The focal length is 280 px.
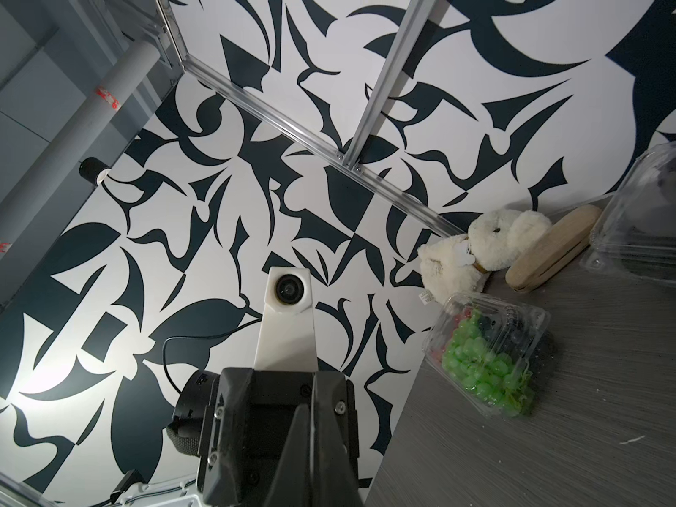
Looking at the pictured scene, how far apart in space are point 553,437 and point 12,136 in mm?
3284

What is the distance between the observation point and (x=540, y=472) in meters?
0.360

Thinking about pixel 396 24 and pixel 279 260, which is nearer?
pixel 396 24

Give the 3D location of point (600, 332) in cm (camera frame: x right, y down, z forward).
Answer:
(33.1, 9.4, 38.5)

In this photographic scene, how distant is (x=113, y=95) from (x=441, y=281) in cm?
231.6

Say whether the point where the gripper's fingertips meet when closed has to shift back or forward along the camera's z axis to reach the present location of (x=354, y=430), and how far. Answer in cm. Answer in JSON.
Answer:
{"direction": "forward", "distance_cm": 8.2}

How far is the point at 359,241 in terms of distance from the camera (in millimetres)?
800

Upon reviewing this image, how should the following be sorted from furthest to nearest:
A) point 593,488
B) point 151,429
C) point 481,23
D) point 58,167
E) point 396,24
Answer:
point 58,167 → point 151,429 → point 396,24 → point 481,23 → point 593,488

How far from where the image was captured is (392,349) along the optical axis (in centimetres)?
77.4

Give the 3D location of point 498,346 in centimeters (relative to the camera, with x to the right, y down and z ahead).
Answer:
(22.4, 12.2, 41.6)

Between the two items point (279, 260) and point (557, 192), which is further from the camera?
point (279, 260)

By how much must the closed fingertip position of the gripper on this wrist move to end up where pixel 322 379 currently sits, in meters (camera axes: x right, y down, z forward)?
(-0.003, 0.019, 0.076)

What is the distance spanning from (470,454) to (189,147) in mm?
872

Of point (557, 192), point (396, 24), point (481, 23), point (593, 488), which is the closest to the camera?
point (593, 488)

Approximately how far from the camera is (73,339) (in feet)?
2.014

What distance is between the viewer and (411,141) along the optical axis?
0.644m

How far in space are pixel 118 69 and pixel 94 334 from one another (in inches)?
78.31

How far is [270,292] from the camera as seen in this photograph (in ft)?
0.655

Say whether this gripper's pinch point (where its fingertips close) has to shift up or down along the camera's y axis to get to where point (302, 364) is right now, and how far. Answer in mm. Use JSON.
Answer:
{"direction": "down", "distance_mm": 19}

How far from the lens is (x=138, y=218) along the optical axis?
0.682m

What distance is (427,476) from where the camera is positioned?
51.0 centimetres

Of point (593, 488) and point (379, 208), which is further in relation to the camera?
point (379, 208)

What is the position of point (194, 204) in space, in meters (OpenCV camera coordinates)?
(-0.378, -0.120, 0.716)

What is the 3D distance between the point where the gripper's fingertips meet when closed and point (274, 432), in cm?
9.6

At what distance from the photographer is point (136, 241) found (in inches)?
26.49

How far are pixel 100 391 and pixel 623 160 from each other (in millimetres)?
1082

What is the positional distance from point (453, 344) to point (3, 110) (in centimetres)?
312.1
